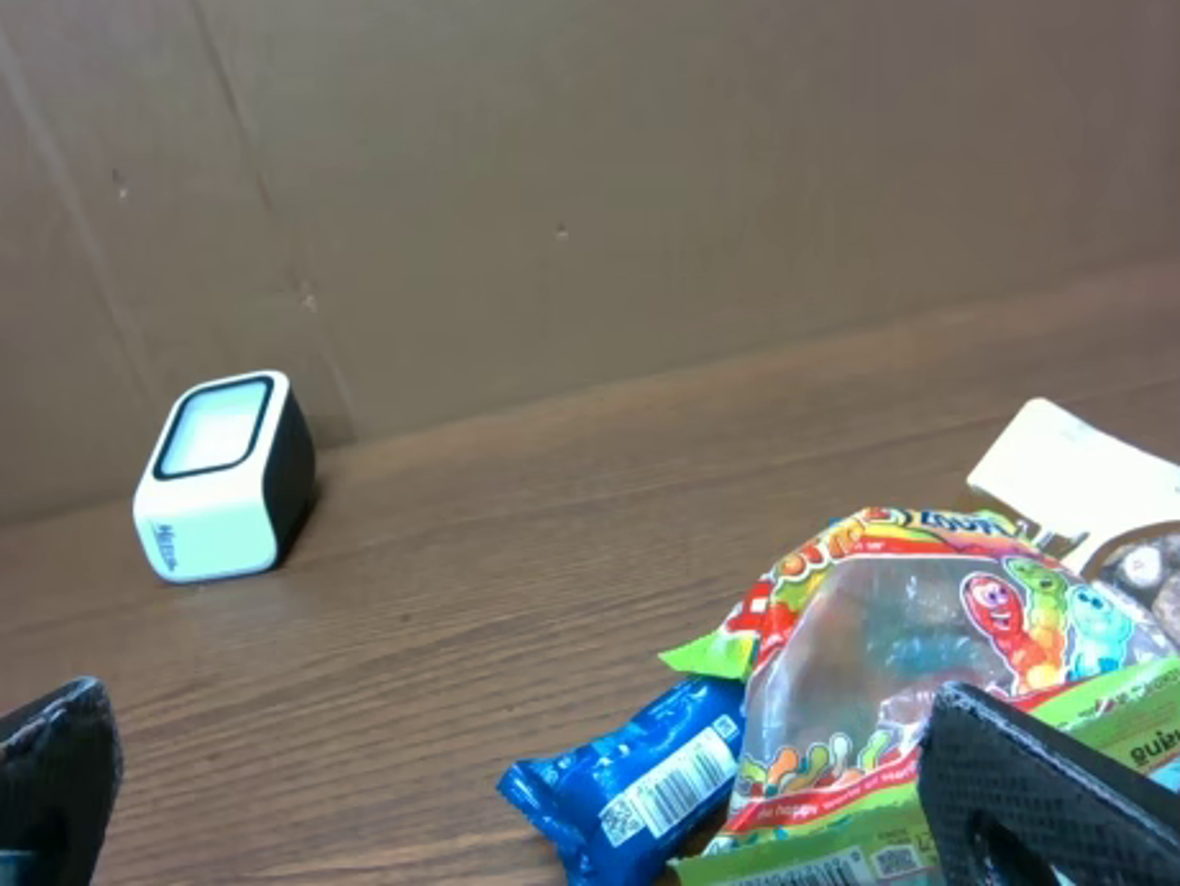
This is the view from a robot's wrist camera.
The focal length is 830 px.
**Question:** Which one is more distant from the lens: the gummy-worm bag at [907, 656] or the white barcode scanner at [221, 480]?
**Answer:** The white barcode scanner.

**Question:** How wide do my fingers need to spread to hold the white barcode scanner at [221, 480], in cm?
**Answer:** About 11 cm.

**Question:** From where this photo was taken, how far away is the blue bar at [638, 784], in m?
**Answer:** About 0.26 m.

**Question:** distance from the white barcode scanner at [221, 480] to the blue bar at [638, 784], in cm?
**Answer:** About 33 cm.

